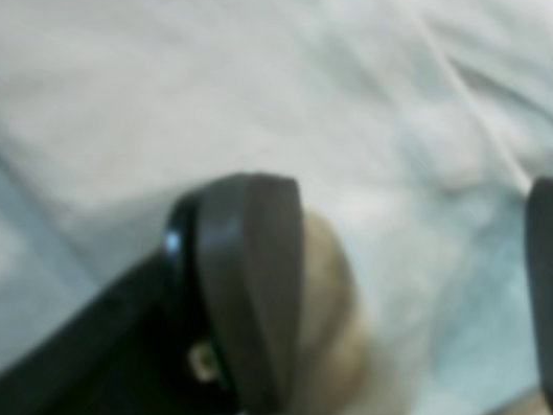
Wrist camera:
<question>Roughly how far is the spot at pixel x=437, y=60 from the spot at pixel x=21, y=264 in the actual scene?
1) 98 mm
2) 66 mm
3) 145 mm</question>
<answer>1) 98 mm</answer>
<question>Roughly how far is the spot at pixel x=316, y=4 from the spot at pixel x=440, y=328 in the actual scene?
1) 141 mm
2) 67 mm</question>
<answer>2) 67 mm</answer>
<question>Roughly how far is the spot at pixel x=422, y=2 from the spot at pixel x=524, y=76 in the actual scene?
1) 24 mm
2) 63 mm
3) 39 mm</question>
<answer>1) 24 mm</answer>
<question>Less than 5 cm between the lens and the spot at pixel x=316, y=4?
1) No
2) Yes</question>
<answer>1) No</answer>
